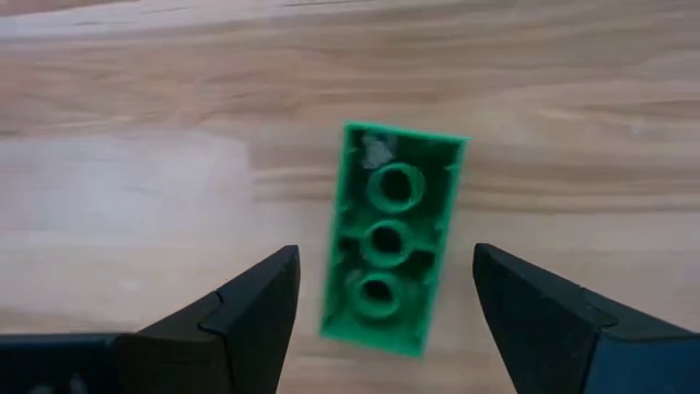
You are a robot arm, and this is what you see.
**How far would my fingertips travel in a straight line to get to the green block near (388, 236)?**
The distance separating the green block near (388, 236) from the fingertips is 0.7 cm.

